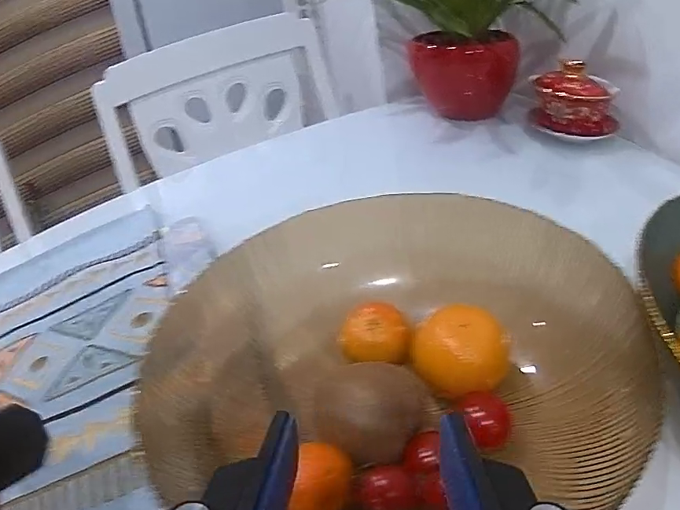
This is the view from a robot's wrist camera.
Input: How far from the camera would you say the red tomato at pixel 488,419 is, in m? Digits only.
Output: 0.235
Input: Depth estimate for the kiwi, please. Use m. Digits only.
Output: 0.234
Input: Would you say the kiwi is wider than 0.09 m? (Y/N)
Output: N
